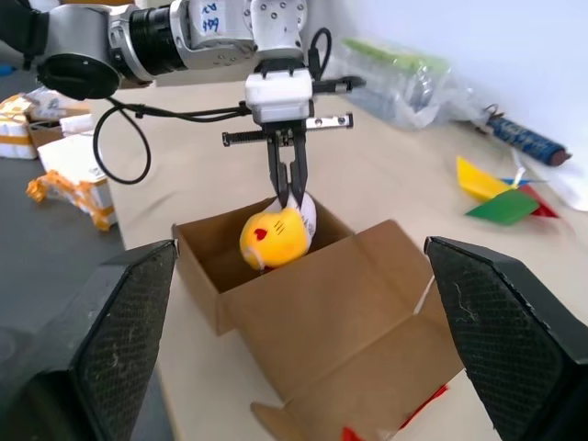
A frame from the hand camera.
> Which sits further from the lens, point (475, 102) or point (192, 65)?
point (475, 102)
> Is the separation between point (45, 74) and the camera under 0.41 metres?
Yes
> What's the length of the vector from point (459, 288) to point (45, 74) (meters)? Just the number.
0.370
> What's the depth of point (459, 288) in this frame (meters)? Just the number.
0.085
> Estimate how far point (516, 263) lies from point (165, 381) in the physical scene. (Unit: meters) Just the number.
0.267
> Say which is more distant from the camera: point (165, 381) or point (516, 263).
point (165, 381)
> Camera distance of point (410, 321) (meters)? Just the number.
0.301
